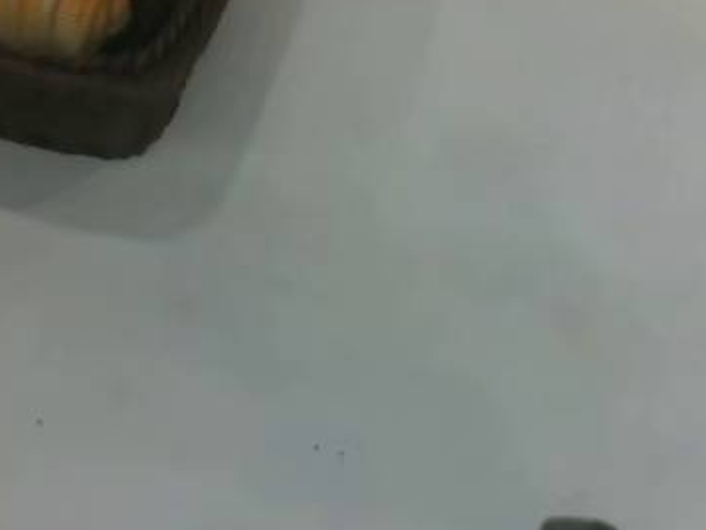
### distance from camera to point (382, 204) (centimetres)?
About 52.6 centimeters

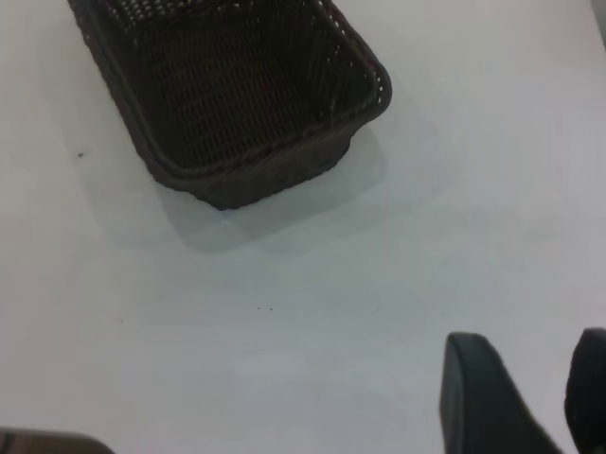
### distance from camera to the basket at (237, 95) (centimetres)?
About 54.3 centimeters

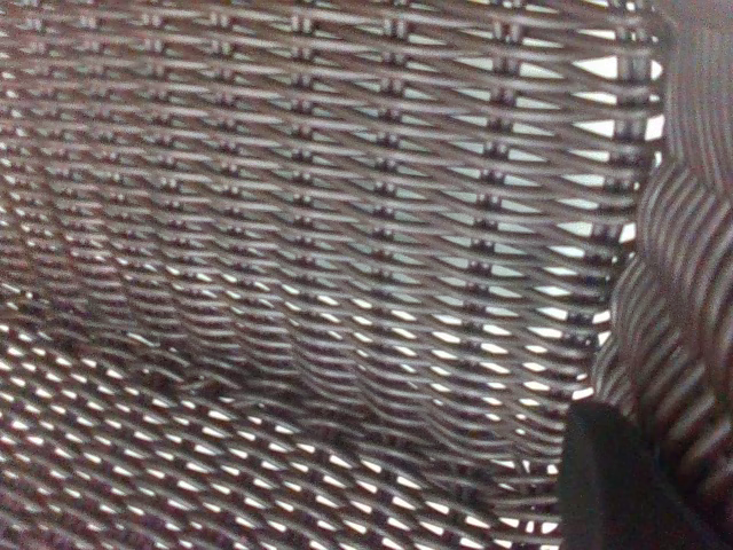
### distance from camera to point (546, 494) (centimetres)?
About 17.9 centimeters

